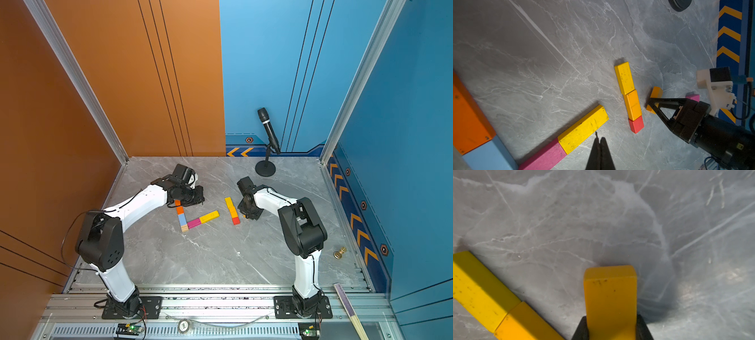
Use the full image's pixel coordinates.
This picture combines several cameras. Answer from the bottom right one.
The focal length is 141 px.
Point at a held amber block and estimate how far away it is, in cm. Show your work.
Location: (609, 295)
Endpoints: (586, 320), (636, 316)
Span in pixels = √((636 - 586)² + (320 - 316)²) = 50 px
Real span ≈ 2.9 cm
Depth = focal length × real span / span in pixels = 141 × 2.9 / 50 = 8.2 cm
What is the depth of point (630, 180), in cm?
7.8
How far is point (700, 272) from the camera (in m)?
0.08
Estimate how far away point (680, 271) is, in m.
0.09
